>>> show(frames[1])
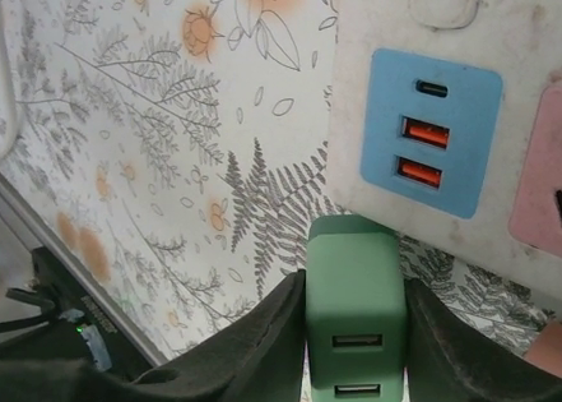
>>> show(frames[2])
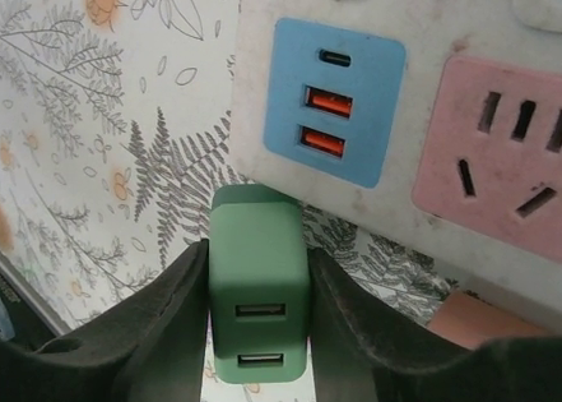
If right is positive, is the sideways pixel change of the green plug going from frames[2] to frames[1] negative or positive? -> positive
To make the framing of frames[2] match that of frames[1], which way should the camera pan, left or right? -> left
